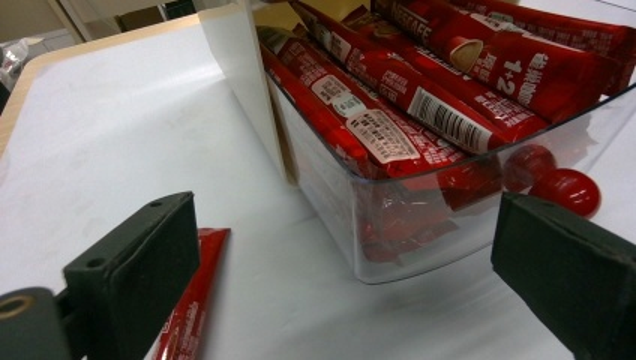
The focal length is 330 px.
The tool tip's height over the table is 5 cm.
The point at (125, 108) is 0 cm above the table.
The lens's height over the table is 14 cm.
